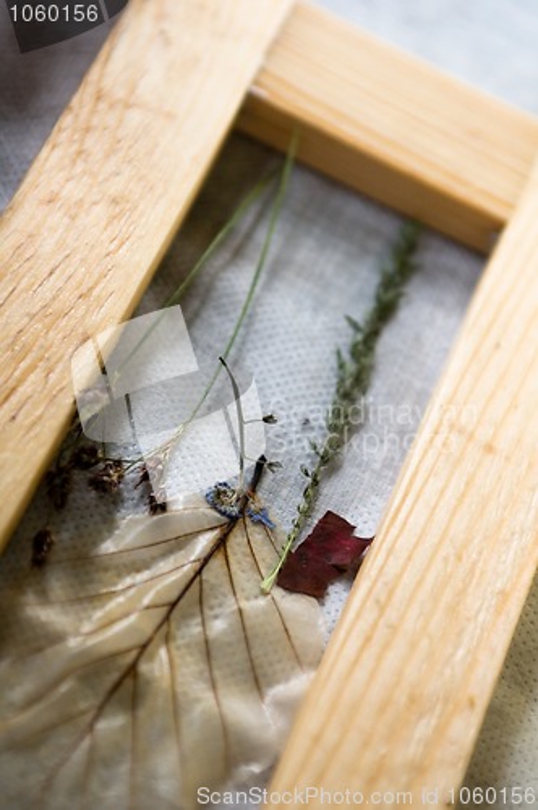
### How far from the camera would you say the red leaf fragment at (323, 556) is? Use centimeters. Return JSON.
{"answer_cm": 28.2}

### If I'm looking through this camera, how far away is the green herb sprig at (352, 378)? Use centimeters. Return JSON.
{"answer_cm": 30.4}

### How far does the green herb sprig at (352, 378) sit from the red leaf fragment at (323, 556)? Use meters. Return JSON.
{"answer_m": 0.048}

